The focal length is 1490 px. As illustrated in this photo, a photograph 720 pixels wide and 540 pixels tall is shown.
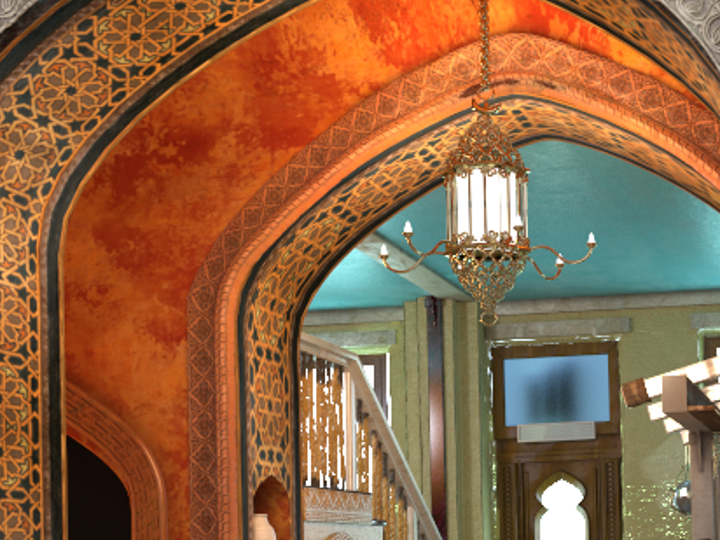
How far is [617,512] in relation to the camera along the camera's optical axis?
17140 mm

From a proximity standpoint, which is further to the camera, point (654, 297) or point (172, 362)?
point (654, 297)

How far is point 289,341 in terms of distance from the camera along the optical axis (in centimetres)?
1125

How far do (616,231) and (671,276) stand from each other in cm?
237

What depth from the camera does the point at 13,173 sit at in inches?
313

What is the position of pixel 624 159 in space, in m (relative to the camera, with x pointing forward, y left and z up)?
(10.88, -1.82, 0.82)

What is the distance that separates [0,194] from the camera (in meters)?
7.94

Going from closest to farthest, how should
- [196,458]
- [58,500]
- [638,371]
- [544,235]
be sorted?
[58,500] < [196,458] < [544,235] < [638,371]

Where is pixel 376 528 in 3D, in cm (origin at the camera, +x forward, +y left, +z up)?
(1271, -11, -213)

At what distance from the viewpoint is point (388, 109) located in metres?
10.2

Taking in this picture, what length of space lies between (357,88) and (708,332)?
807 cm

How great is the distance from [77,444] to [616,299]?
7696 millimetres

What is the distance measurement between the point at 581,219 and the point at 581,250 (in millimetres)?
1352

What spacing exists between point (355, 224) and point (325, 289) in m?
6.11

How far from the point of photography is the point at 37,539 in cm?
792

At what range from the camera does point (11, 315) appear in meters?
7.95

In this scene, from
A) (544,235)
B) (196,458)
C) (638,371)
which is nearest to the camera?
(196,458)

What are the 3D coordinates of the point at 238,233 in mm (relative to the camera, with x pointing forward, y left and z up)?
(10439, 761, 212)

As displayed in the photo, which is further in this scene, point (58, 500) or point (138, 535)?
point (138, 535)

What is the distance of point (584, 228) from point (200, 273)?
15.6 feet

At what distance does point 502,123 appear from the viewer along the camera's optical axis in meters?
10.6

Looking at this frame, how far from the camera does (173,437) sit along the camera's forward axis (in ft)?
34.0
